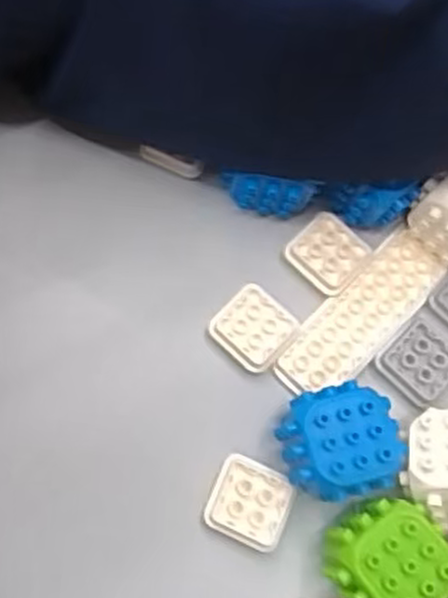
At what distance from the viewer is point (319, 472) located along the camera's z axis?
0.808 feet

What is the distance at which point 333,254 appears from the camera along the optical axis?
0.29 m

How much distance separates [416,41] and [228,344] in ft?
0.40

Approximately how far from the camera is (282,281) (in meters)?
0.29

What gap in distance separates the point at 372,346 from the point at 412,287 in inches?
1.18

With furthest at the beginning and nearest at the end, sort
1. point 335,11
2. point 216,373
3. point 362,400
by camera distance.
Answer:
point 216,373 > point 362,400 > point 335,11

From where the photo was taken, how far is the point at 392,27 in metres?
0.21

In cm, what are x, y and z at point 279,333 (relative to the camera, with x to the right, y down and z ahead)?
(2.0, 1.3, 28.1)

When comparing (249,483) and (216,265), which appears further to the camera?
(216,265)

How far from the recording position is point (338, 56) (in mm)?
220

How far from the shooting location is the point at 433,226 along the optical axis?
0.28 m

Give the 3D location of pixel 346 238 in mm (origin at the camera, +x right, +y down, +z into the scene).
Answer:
(48, -24, 297)

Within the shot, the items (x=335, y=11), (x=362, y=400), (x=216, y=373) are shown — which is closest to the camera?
(x=335, y=11)

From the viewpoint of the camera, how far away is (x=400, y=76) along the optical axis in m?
0.22

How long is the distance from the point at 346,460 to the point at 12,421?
12.1 centimetres

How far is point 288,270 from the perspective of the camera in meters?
0.30

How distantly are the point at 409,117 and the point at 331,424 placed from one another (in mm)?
102

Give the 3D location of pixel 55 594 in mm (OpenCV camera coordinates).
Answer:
(-60, 105, 253)

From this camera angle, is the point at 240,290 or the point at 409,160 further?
the point at 240,290

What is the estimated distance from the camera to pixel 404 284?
11.76 inches

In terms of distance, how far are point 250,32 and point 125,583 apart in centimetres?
19.0

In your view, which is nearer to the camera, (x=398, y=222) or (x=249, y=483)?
(x=249, y=483)

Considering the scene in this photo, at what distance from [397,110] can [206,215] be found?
9.3 cm
